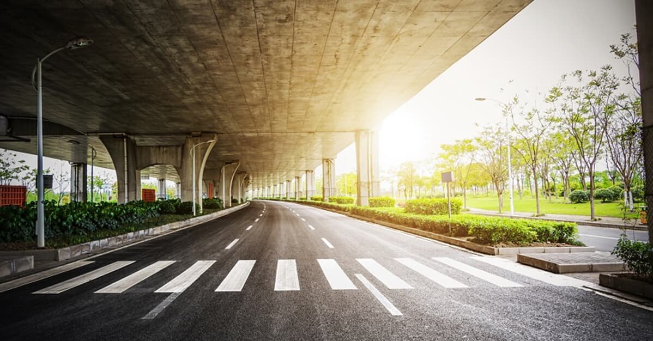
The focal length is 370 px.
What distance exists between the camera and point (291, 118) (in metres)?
27.6

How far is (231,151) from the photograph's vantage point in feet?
155

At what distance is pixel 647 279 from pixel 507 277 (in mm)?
2182

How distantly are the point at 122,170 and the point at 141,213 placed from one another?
16.4 metres

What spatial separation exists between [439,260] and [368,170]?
81.5 ft

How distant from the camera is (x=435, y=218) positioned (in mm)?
15539

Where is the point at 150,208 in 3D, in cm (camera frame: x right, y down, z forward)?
(-1104, 241, 2300)

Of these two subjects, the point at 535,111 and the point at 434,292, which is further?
the point at 535,111

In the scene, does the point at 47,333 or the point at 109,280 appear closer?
the point at 47,333

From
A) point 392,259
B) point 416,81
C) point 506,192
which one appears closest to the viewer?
point 392,259

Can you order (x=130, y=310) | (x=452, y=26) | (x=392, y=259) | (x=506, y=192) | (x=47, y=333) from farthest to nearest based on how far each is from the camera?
(x=506, y=192), (x=452, y=26), (x=392, y=259), (x=130, y=310), (x=47, y=333)

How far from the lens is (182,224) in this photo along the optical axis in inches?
885

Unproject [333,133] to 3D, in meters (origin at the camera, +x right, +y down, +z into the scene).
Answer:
(0.71, -3.59, 35.19)

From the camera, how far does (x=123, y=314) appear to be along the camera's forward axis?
5336mm

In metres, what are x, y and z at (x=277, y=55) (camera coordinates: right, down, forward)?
(-2.02, -4.70, 15.00)

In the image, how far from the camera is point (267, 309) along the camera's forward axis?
5.44 m

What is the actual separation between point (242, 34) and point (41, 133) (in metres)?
7.10

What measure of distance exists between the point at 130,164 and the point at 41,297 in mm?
30922

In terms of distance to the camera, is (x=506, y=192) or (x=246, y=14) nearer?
(x=246, y=14)

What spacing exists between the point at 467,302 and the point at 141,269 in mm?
7236

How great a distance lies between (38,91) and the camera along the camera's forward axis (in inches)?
444

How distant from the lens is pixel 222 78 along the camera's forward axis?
58.1ft

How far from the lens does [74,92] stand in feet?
65.7
